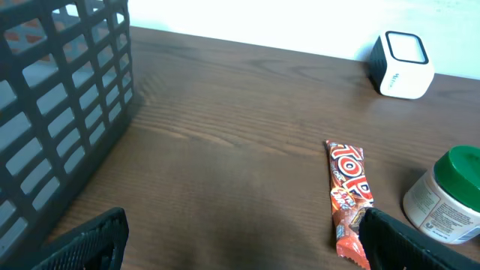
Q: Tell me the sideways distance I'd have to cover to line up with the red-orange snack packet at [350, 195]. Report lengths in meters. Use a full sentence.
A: Relative to the jaws, the side-to-side position of the red-orange snack packet at [350, 195] is 0.121 m right.
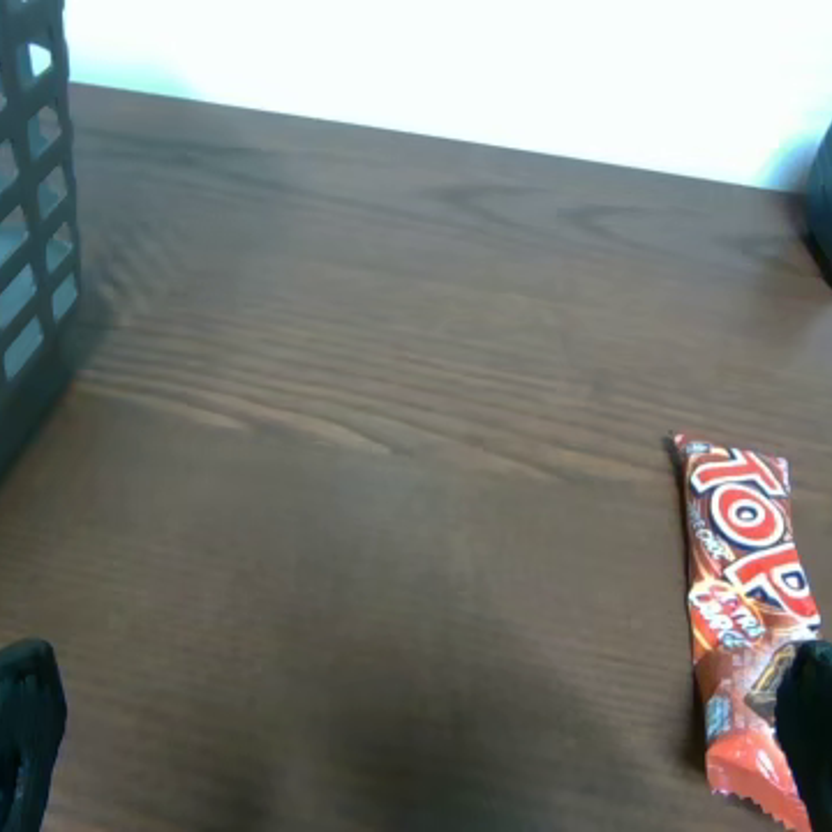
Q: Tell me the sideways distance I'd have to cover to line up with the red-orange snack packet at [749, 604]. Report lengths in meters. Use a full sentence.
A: Relative to the jaws, the side-to-side position of the red-orange snack packet at [749, 604] is 0.121 m right.
